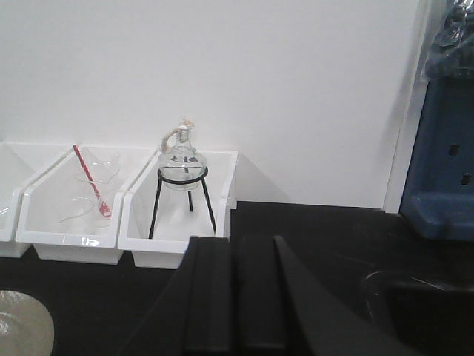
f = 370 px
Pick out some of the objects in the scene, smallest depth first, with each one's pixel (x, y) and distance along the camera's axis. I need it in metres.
- beige round object: [27, 327], 0.409 m
- clear plastic piece: [451, 53], 0.518 m
- white plastic tray: [87, 237], 0.546 m
- glass flask: [181, 162], 0.577 m
- black metal tripod stand: [201, 178], 0.585 m
- blue plastic container: [438, 202], 0.661 m
- clear plastic piece: [94, 187], 0.682 m
- white plastic tray: [175, 223], 0.686 m
- red and white stick: [104, 209], 0.691 m

